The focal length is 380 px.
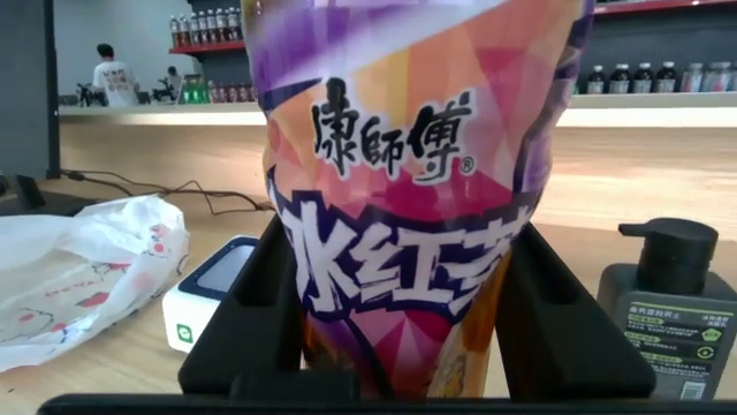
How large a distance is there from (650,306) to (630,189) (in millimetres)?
318

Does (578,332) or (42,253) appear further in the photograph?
(42,253)

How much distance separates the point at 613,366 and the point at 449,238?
0.036 m

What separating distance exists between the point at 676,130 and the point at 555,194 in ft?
0.490

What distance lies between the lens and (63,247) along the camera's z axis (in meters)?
0.516

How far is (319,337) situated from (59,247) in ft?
1.951

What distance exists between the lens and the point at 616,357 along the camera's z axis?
0.067 meters

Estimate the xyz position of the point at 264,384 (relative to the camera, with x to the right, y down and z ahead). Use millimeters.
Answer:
(-16, 28, 60)

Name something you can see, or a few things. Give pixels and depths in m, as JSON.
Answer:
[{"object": "black pump bottle", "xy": [675, 306], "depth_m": 0.226}]

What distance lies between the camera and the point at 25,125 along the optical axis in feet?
1.829

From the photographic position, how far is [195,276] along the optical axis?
0.344m

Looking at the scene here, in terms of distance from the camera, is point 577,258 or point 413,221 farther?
point 577,258

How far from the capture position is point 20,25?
21.18 inches

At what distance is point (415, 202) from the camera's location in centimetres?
6.5

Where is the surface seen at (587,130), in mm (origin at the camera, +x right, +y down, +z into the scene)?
(282, -97, 483)

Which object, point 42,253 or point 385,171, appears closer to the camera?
point 385,171

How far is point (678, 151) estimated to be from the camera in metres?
0.451

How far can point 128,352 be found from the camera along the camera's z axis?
34.3cm
